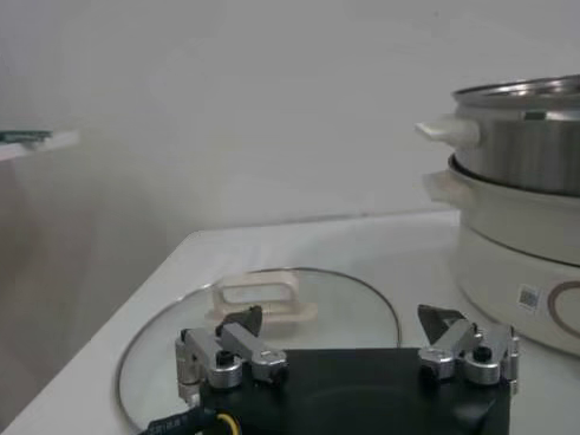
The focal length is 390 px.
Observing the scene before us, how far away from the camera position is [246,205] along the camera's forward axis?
72.4 centimetres

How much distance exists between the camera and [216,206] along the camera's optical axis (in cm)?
73.2

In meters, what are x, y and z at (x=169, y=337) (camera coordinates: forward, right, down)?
(0.428, -0.129, 0.129)

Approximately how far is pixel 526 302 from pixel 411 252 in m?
0.230

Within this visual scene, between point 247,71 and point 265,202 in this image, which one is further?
point 265,202

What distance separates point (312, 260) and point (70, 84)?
511mm

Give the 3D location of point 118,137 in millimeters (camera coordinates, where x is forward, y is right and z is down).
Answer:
(708, -300, -140)

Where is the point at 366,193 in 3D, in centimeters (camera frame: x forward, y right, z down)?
(69.1, 13.9, -4.3)

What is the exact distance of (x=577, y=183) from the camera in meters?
0.260

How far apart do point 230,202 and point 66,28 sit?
1.252 ft

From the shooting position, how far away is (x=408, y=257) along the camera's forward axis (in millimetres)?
528

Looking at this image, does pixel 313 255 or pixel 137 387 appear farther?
pixel 313 255

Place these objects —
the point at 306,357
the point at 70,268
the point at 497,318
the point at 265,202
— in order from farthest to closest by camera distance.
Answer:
the point at 70,268, the point at 265,202, the point at 497,318, the point at 306,357

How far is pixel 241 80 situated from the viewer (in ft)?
2.138

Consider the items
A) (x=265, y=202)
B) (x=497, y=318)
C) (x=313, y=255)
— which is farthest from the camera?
(x=265, y=202)

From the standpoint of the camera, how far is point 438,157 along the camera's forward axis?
65.4 centimetres

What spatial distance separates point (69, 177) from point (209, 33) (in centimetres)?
37.1

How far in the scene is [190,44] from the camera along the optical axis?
64.2 centimetres

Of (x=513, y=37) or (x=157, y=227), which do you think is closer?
(x=513, y=37)

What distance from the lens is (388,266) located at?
51.5 centimetres

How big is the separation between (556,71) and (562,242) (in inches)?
17.87

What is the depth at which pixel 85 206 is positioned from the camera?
0.760m

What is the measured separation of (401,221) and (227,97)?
361 mm
